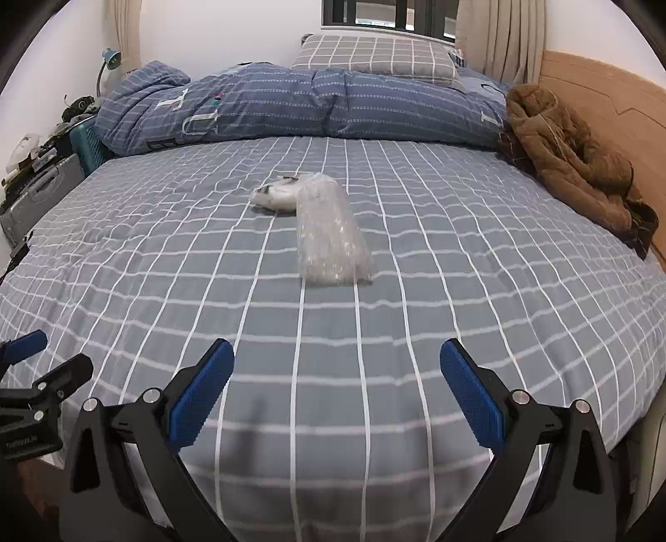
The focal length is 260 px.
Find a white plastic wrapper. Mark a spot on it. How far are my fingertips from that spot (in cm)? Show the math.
Where the fingertips would meet: at (341, 342), depth ≈ 12.9 cm
White plastic wrapper: at (334, 254), depth ≈ 23.3 cm
Ahead = object depth - fingertip depth = 23.3 - 12.9 = 10.4 cm
Right of the fingertips ≈ -0.6 cm
Down from the fingertips ≈ -5.2 cm
Straight-line distance = √(ahead² + right² + down²) = √(10.4² + (-0.6)² + (-5.2)²) = 11.6 cm
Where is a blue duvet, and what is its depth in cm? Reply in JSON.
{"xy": [156, 108], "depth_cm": 61.2}
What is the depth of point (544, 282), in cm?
25.0
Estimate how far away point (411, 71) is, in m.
0.643
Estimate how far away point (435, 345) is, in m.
0.199
